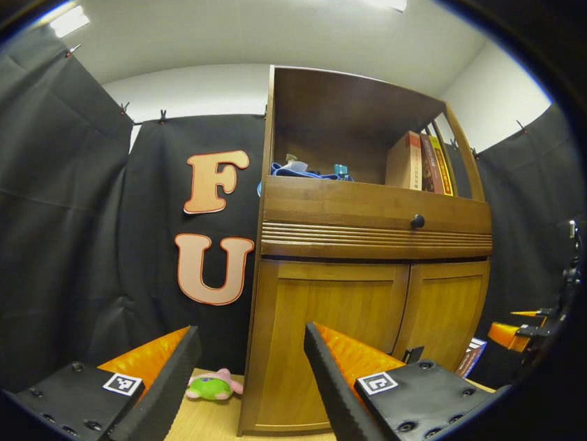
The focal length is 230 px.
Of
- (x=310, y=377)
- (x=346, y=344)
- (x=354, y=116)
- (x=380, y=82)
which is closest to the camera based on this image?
(x=346, y=344)

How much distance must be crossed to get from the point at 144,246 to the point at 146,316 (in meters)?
0.35

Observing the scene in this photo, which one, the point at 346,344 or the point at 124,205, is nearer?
the point at 346,344

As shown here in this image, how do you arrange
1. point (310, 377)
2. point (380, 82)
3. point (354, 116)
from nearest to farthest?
point (310, 377), point (380, 82), point (354, 116)

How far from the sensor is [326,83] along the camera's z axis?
60.6cm

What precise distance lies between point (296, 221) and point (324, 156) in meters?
0.54

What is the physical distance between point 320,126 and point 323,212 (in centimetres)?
61.5

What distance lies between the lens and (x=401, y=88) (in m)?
0.57

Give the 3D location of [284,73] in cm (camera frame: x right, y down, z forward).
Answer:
(-0.1, -52.5, 56.6)

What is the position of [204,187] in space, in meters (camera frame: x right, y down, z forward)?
(-0.367, -0.160, 0.874)

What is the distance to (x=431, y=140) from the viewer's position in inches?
24.08

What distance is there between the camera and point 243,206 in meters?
0.87

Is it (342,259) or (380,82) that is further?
(380,82)

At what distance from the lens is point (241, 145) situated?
944mm

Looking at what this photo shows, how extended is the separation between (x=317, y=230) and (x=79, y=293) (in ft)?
2.60

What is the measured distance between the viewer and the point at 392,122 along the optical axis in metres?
0.74

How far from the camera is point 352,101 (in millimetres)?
679

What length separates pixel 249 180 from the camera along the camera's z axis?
900 mm

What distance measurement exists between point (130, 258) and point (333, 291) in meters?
0.81

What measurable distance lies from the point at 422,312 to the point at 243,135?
1.01 meters

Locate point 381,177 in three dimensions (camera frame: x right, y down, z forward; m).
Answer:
(0.351, -0.187, 0.820)

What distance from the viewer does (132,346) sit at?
609mm

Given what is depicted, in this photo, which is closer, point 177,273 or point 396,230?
point 396,230
